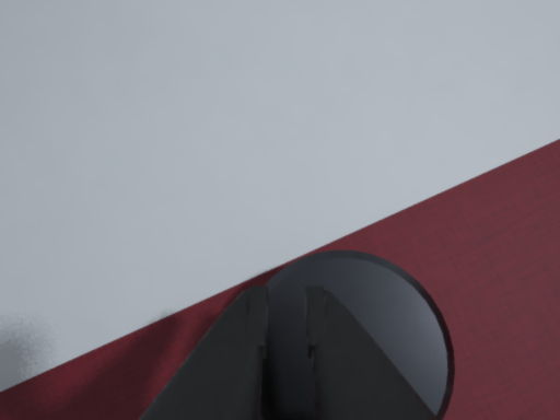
The camera is separated from the can at <376, 308> by 168 mm.
As the crow flies, the spot at <381, 315> to the can at <376, 308> is 3 mm.
The spot at <31, 237> sits 224 mm from the camera.
From where the picture was taken, the spot at <6, 105> is about 246 mm away.
The direct distance between the spot at <308, 246> and the spot at <489, 107> works out to 121 mm.
